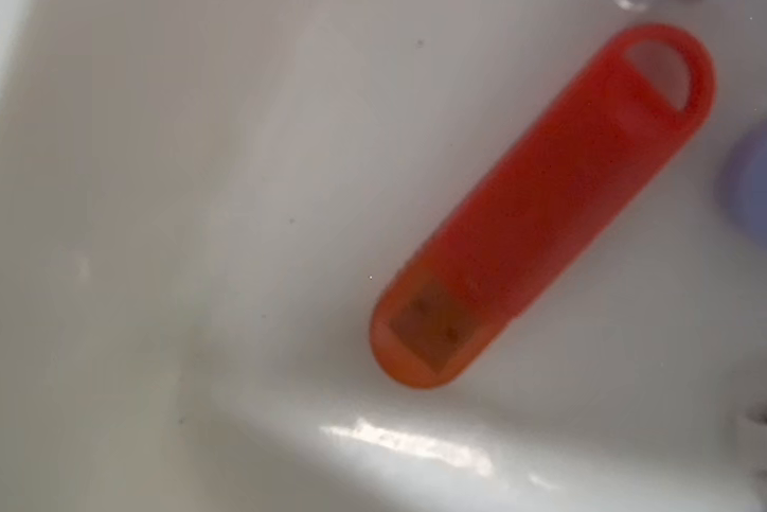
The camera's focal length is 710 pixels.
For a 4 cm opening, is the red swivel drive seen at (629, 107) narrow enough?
yes

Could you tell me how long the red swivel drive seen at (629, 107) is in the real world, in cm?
6.6 cm

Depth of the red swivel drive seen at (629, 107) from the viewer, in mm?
104 mm

